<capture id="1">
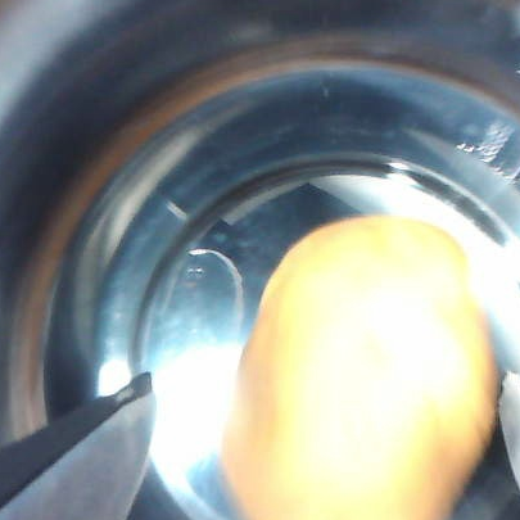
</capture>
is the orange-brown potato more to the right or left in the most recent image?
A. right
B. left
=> A
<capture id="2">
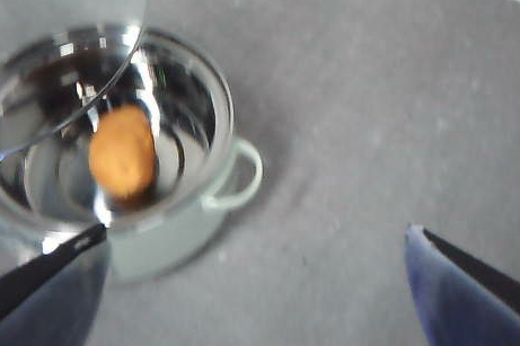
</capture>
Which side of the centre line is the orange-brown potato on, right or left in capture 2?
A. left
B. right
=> A
